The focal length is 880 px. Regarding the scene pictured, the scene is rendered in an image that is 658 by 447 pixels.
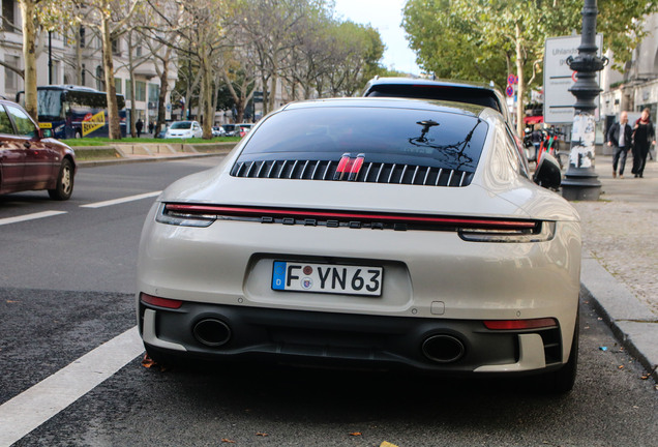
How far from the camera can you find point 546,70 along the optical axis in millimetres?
18578

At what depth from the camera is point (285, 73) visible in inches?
3014

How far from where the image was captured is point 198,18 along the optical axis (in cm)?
3712

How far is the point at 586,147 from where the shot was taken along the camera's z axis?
15.9m

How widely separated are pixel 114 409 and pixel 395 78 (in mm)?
6261

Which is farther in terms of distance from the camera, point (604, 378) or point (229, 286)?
point (604, 378)

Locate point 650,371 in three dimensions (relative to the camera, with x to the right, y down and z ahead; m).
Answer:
(1.71, 0.79, 4.69)

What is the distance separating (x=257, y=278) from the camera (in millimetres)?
3602

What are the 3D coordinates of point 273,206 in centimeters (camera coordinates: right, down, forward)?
(-23, -7, 360)

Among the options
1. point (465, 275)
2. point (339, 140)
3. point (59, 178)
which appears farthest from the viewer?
point (59, 178)

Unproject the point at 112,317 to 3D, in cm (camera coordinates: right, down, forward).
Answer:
(-142, 62, 580)

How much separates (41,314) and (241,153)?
2.32 metres

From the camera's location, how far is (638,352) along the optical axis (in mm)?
4977

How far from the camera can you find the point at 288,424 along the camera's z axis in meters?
3.73

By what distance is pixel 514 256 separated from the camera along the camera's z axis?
3525 mm

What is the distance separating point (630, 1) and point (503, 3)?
5353mm

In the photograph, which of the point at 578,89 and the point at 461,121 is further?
the point at 578,89

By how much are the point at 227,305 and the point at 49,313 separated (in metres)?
2.69

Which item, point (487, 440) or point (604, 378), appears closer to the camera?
point (487, 440)

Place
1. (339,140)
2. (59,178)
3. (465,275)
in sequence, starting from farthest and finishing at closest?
(59,178), (339,140), (465,275)

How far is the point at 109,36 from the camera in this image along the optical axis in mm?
32000

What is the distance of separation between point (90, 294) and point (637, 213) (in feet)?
29.8

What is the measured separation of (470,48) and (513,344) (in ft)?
183
